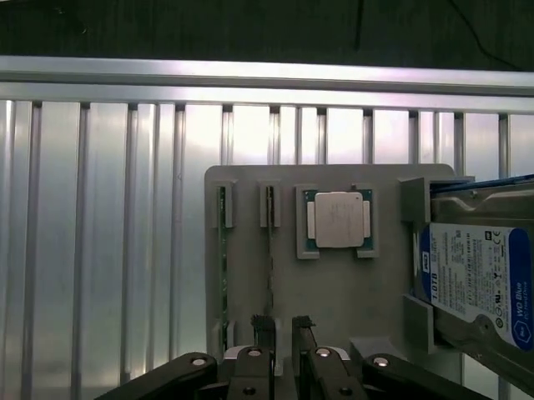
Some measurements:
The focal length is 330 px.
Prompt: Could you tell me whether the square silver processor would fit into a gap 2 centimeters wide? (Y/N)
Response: N

